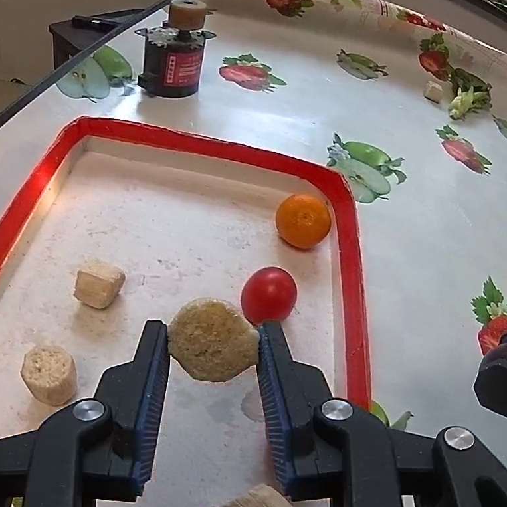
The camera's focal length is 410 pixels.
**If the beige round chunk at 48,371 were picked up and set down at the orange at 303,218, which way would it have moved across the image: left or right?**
right

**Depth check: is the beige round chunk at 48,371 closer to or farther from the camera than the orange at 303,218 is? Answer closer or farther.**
closer

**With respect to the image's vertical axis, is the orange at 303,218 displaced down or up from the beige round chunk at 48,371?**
up

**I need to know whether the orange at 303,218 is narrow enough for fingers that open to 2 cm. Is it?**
no

